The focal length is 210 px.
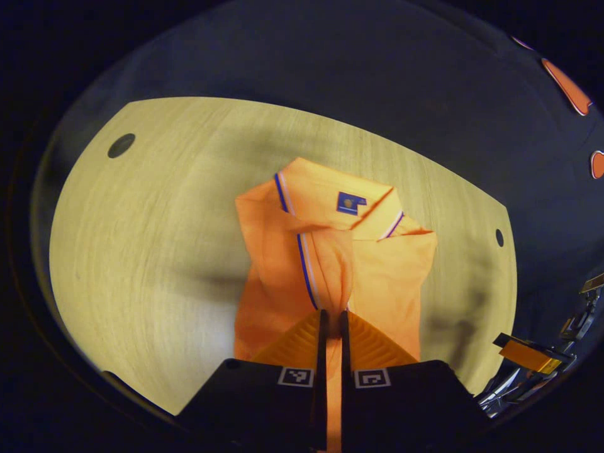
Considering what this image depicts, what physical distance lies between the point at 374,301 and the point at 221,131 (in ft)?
1.08

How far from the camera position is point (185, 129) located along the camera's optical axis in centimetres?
24.2

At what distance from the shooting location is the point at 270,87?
0.814 ft

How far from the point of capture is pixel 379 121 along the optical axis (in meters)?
0.27

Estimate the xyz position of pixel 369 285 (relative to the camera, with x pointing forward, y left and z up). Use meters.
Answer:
(0.206, -0.074, -0.075)

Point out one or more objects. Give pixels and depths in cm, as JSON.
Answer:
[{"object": "orange polo shirt", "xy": [392, 277], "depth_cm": 21.5}]

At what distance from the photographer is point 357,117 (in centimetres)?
27.9

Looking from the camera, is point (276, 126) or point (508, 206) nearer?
point (276, 126)

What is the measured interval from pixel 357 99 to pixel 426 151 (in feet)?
0.59

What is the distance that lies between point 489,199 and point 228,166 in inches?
22.46

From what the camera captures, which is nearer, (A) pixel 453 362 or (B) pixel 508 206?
(A) pixel 453 362

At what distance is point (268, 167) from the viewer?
0.24 metres

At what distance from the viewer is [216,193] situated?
219 mm

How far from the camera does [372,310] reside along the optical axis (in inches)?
7.75

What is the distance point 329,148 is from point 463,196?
295 mm

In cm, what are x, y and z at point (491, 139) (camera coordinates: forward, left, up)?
(20.2, -32.4, 18.4)

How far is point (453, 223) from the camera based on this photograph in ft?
0.90

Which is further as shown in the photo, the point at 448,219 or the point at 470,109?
the point at 448,219
